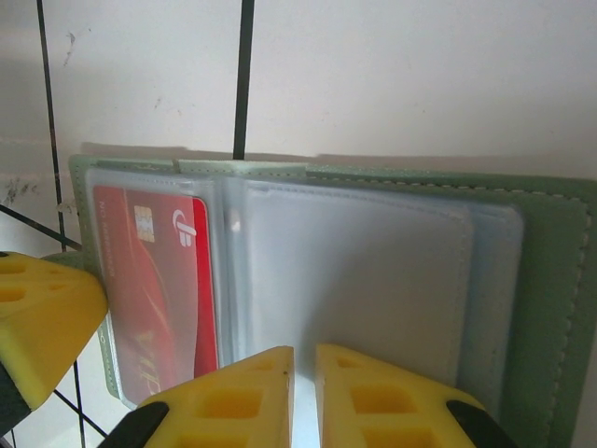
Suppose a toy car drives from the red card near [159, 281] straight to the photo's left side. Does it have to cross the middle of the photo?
no

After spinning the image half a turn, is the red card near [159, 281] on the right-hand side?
yes

